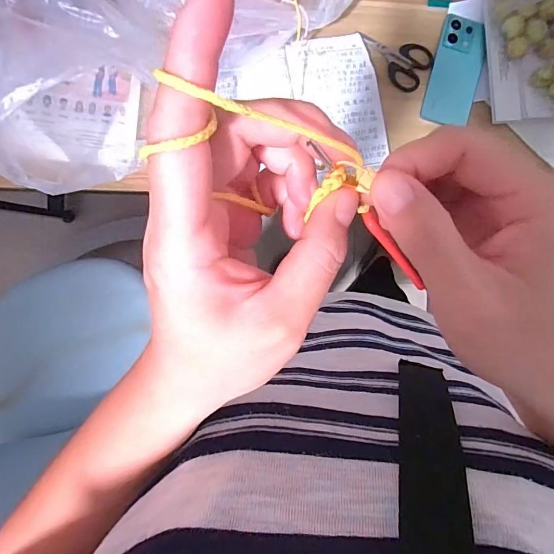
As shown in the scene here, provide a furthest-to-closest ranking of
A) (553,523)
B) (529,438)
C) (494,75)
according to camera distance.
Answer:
(494,75), (529,438), (553,523)

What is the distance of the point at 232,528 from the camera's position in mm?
179

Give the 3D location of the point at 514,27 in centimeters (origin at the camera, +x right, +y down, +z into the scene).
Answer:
(34.3, -35.9, 52.2)

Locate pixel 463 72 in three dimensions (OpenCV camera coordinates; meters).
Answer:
(0.286, -0.314, 0.563)

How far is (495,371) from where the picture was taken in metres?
0.155

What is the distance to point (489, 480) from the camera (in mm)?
181

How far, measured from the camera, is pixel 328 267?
5.75 inches

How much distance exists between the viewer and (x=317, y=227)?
14.5cm

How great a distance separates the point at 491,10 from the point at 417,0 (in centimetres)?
10.9

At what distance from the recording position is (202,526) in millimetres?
178

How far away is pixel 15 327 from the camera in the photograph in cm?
89.4

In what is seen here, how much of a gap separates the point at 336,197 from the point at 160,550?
0.531ft

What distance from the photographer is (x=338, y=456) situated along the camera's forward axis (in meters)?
0.201

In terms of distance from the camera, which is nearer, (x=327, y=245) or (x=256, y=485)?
(x=327, y=245)

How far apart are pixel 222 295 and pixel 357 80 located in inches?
20.59

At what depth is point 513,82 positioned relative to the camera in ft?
1.792

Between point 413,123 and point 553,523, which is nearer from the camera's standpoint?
point 553,523

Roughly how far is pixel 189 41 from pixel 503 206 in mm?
121

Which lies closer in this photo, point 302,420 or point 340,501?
point 340,501

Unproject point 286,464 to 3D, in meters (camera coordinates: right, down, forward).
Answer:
(0.006, 0.092, 0.198)

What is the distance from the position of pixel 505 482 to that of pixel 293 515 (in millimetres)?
102

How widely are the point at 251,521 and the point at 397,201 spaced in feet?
0.503

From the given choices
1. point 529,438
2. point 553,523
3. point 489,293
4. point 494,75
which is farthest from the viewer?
point 494,75
